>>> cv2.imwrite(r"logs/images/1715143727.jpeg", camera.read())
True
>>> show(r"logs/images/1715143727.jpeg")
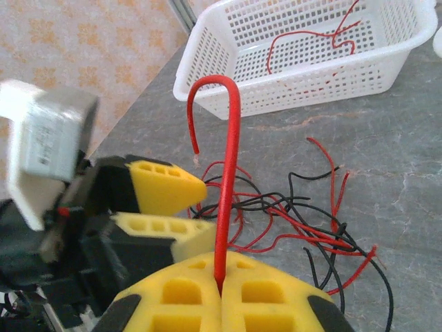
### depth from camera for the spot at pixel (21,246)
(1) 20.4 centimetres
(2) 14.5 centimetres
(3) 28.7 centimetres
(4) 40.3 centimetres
2

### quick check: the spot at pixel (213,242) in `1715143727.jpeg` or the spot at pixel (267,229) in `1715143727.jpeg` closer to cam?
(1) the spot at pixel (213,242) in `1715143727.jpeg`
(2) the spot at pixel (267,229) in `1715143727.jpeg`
1

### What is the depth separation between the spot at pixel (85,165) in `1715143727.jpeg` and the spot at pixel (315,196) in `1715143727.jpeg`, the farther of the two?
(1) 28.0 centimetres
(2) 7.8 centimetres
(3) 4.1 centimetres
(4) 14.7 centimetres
4

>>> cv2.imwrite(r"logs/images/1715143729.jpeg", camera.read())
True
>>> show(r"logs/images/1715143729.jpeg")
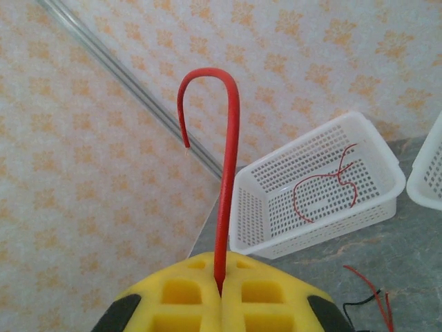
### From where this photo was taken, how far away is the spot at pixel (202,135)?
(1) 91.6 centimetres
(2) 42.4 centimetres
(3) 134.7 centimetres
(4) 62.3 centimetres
1

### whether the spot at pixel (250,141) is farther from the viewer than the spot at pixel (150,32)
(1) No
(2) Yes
2

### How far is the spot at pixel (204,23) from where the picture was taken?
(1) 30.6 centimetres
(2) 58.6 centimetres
2

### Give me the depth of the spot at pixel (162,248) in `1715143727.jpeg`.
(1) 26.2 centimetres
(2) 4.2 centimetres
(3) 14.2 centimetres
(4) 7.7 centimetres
3

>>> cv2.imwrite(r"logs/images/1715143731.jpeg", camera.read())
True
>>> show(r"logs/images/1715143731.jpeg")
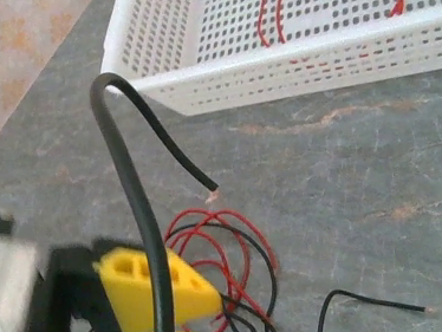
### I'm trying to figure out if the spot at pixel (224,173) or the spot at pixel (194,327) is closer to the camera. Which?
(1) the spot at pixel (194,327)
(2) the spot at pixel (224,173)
1

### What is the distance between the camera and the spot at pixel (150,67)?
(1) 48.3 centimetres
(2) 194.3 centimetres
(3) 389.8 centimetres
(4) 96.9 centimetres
1

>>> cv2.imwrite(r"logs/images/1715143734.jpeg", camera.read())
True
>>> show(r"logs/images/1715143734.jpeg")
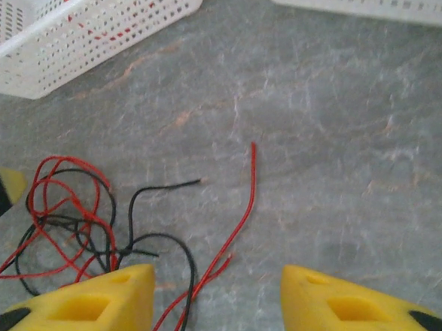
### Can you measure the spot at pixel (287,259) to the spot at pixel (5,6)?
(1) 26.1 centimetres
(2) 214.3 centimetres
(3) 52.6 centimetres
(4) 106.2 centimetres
3

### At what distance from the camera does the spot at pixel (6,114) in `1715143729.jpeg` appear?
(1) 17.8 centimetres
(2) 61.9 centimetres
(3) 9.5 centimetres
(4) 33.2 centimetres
2

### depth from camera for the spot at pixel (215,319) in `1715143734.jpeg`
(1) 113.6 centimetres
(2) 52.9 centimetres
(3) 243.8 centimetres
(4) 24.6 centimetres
4

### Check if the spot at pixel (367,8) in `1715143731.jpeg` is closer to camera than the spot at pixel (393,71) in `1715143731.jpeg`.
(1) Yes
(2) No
2

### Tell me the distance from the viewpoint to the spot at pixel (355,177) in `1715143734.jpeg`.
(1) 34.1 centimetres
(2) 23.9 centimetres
2

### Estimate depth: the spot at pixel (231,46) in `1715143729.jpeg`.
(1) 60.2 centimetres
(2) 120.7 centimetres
1

